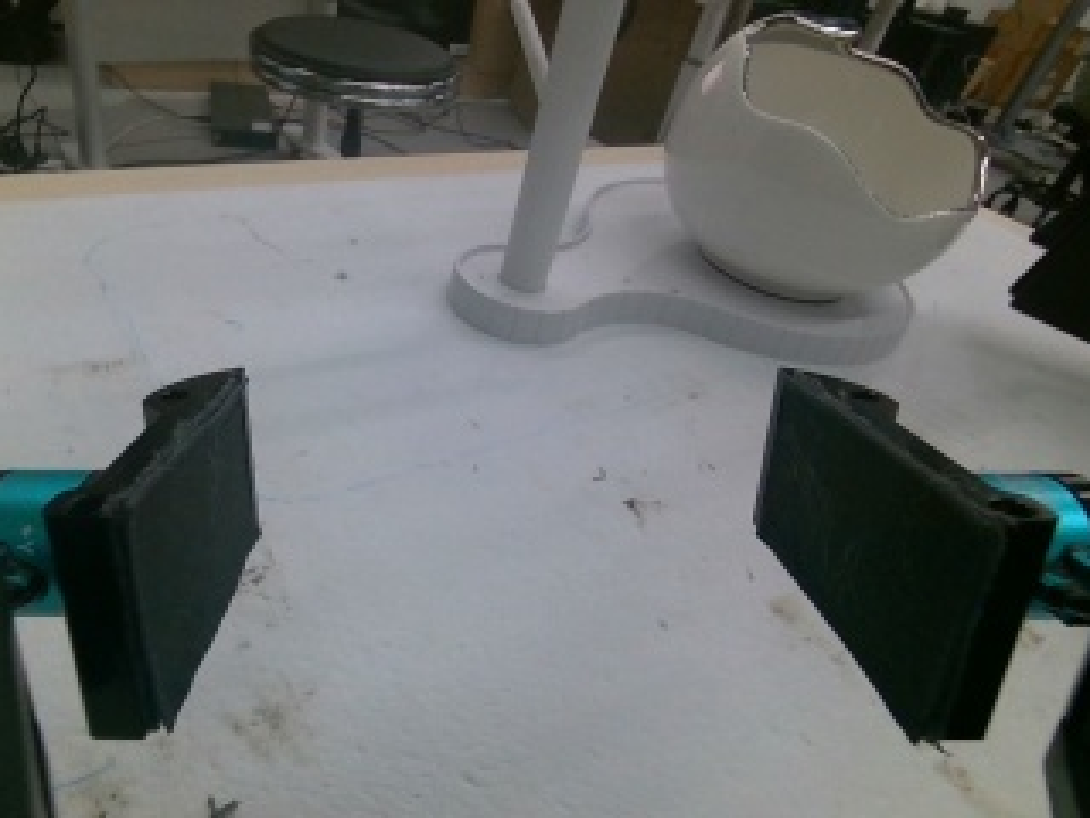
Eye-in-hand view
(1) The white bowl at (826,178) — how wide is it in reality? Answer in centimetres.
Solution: about 12.5 centimetres
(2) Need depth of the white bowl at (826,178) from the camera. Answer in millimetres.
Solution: about 284 millimetres
